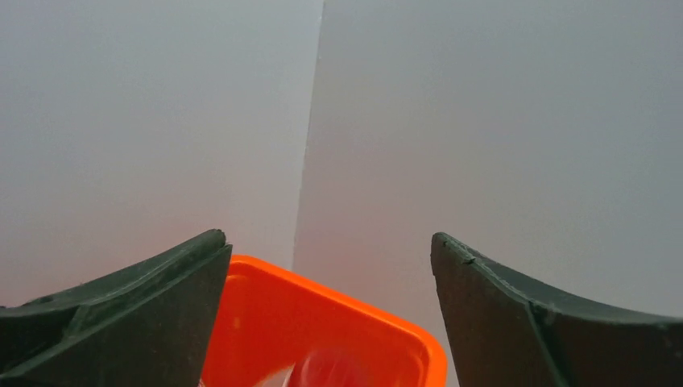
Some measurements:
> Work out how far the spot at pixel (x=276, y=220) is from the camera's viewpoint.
56.1cm
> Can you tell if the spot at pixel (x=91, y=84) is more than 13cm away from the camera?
yes
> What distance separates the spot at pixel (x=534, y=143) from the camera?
41.2cm
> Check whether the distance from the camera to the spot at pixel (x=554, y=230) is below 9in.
no
